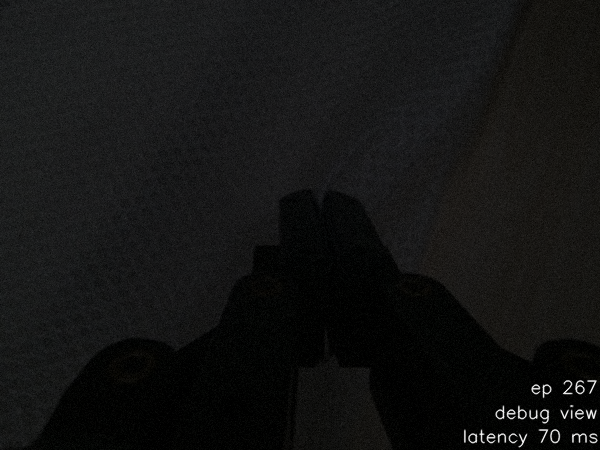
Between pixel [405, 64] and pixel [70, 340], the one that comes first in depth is pixel [70, 340].
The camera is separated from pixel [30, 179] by 12 cm.
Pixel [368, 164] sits 10 cm from the camera.
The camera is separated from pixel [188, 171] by 11 cm.
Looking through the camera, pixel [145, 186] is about 12 cm away.
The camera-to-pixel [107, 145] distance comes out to 12 cm.
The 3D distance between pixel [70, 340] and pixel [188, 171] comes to 5 cm.
